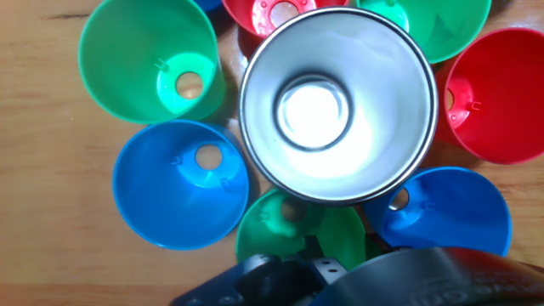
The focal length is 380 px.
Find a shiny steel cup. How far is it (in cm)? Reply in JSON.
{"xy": [338, 104], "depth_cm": 30.6}
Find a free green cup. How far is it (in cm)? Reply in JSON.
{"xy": [273, 233], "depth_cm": 31.5}
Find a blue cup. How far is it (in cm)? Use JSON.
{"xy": [182, 201], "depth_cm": 28.1}
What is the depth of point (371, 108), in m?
0.256
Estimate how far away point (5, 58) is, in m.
0.302
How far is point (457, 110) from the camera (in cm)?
31.0
